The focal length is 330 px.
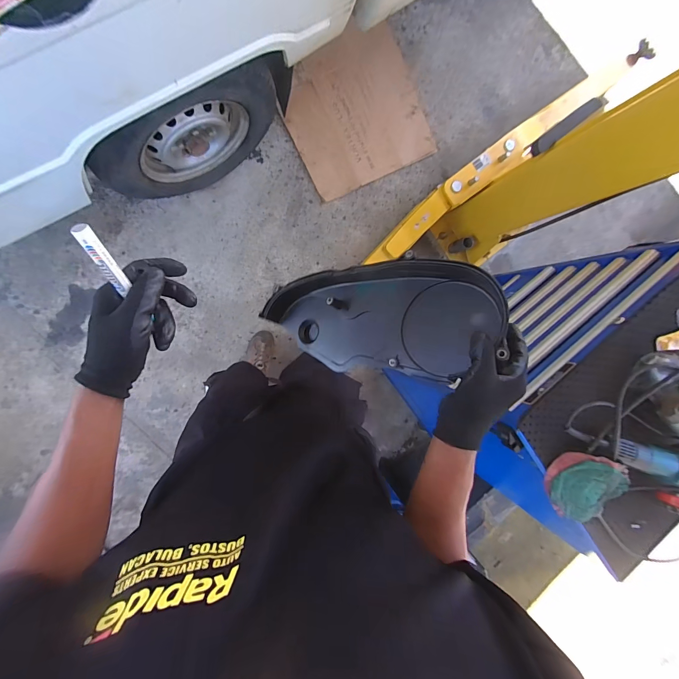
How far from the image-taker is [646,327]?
691 mm

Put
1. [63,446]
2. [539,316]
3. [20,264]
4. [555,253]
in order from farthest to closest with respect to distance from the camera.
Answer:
[555,253]
[20,264]
[539,316]
[63,446]

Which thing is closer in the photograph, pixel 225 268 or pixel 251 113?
pixel 251 113

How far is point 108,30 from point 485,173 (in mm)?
1288

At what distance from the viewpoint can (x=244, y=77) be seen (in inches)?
36.09

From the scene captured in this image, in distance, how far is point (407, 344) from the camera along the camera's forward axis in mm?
555

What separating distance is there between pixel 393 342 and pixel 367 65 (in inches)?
57.07

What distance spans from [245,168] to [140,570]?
4.834 ft

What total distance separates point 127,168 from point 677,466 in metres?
1.569

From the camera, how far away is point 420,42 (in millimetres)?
1481

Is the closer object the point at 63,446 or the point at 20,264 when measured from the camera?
the point at 63,446

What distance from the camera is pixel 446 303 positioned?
1.735 feet

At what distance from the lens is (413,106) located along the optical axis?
147.2cm

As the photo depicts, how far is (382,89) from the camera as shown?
4.759 ft

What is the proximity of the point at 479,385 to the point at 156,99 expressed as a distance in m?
0.857

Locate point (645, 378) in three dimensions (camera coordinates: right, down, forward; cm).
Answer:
(59.0, 7.5, 63.8)

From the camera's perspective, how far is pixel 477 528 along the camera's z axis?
123.1 centimetres

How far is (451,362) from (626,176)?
0.899 metres

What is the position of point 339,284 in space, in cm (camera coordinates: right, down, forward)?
(0.0, -10.1, 60.7)

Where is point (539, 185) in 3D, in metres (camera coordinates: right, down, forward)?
(0.708, -0.546, 1.172)

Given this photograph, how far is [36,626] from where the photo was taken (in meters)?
0.347

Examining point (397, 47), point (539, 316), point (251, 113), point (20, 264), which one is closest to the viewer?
point (539, 316)

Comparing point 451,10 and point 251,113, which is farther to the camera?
point 451,10
